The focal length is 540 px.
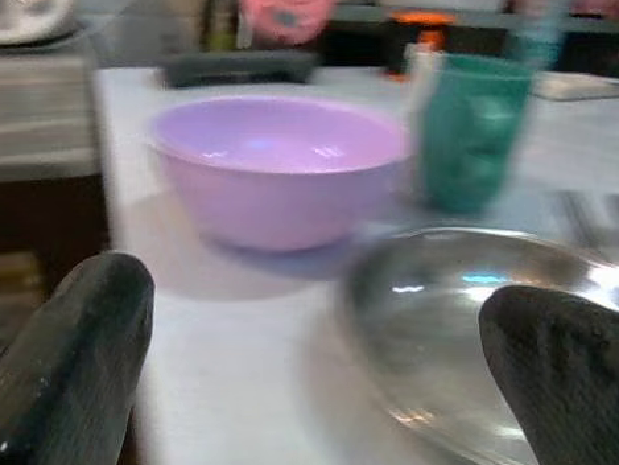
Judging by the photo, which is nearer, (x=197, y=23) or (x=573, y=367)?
(x=573, y=367)

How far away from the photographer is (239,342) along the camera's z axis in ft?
0.779

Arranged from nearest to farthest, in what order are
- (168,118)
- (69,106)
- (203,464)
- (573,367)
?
1. (573,367)
2. (203,464)
3. (168,118)
4. (69,106)

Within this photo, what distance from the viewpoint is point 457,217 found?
1.190ft

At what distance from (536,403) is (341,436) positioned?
124 mm

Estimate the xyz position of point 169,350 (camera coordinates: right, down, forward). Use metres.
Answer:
(-0.061, 0.051, 0.230)

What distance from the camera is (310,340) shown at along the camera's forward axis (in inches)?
9.48

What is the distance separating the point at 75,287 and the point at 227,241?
0.727 feet

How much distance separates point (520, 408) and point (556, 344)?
16 millimetres

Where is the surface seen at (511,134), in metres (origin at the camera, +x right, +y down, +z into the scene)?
(0.118, -0.057, 0.322)

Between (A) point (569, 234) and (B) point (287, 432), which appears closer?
(B) point (287, 432)

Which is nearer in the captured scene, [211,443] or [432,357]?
[211,443]

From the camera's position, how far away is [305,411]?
205 mm

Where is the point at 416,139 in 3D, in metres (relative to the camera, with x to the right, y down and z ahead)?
(0.072, -0.062, 0.370)

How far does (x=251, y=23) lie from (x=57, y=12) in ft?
0.841

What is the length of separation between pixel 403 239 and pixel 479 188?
0.096 metres

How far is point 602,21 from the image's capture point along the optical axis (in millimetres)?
965

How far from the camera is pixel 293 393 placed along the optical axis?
0.700 ft

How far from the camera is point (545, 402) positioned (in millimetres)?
82

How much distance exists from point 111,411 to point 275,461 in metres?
0.122

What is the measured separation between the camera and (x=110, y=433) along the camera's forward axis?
76mm

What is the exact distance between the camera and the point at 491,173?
12.86 inches

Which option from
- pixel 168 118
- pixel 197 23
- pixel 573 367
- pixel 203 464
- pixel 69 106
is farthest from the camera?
pixel 197 23
